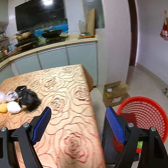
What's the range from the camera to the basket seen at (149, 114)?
25.7 cm.
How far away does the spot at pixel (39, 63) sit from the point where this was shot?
96.4 cm.
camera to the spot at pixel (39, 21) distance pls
98.7 cm.
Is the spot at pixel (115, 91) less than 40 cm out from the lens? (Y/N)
N.
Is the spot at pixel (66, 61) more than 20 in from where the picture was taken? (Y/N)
Y.
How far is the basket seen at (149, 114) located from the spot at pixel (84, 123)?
26.8 cm.
